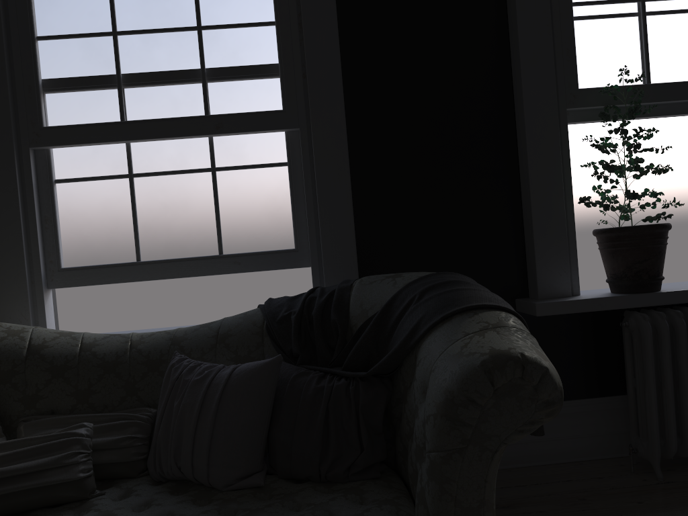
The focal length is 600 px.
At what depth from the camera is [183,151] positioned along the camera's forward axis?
312 cm

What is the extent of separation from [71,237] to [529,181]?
2.41 metres

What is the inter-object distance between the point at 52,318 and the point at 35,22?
1508 mm

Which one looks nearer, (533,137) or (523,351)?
(523,351)

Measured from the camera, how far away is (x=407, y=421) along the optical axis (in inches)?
78.3

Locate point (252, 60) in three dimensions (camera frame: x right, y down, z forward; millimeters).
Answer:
(-470, -1080, 3077)

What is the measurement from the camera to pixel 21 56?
118 inches

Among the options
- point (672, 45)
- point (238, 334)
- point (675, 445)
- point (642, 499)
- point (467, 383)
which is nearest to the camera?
point (467, 383)

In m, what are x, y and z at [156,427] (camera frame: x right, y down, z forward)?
(-0.71, 0.59, 2.25)

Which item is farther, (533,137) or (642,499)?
(533,137)

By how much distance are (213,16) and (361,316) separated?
1.81 m

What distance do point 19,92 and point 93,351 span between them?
143cm

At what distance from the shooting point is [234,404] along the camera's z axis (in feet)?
6.96

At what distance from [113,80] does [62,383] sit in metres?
1.55

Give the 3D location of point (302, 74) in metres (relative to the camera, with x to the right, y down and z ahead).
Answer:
(-0.21, -1.01, 3.08)

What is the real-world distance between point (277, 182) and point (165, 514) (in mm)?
1767

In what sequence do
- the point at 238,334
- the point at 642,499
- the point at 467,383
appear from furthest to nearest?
the point at 642,499, the point at 238,334, the point at 467,383

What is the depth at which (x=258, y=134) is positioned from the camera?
10.3ft

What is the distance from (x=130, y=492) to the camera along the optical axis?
7.01 ft

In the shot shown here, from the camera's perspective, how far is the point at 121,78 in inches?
120

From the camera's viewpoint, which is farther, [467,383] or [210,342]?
[210,342]

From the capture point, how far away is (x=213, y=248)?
3139 mm

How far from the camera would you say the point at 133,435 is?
2291 millimetres
